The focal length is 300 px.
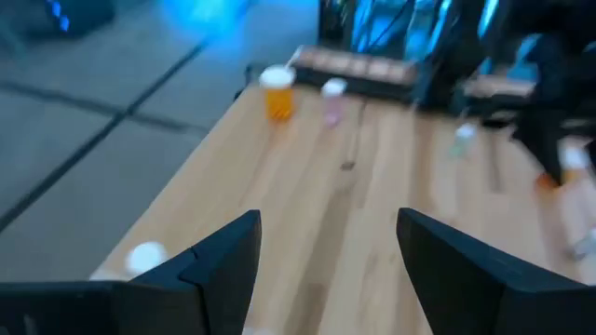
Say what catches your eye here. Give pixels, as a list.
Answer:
- board (326,214)

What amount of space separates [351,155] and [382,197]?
115 mm

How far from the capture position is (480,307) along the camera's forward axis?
6.4 centimetres

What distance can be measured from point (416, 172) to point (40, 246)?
1.637 m

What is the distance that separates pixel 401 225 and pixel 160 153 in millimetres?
1855

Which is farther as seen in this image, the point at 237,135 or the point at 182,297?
the point at 237,135

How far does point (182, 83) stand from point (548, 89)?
2299 millimetres

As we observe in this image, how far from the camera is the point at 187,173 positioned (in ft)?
1.264

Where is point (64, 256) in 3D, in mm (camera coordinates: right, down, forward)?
(-1046, 381, 1320)

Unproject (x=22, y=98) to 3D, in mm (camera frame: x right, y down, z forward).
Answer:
(-1960, -510, 2104)

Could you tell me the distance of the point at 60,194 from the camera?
5.060 ft

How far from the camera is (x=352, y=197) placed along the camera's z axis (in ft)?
1.779

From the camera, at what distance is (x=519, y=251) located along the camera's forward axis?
472 millimetres

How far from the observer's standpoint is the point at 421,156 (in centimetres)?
61.1

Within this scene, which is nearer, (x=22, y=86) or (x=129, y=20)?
(x=22, y=86)

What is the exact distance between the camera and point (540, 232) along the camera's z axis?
1.625 feet

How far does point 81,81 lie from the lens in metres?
2.257

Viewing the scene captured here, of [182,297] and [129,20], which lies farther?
[129,20]
